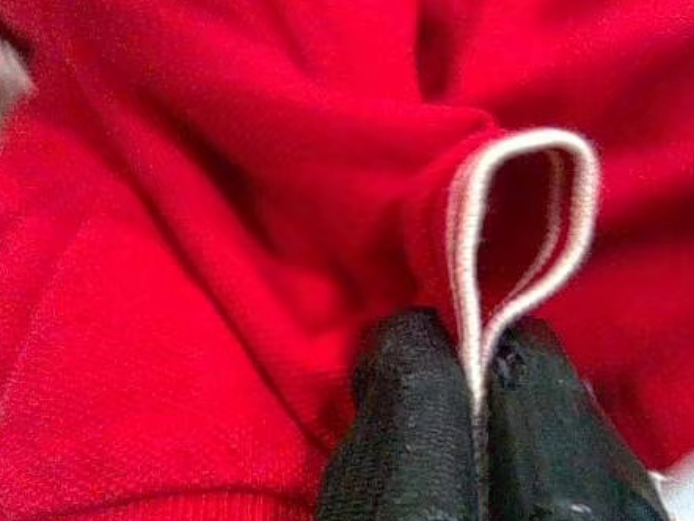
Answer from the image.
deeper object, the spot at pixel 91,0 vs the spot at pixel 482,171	The spot at pixel 91,0
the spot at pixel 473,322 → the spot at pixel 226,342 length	0.05 m
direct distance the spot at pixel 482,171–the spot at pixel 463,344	0.02 m
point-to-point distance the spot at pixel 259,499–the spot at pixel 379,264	0.04 m
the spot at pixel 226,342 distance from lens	0.10 m
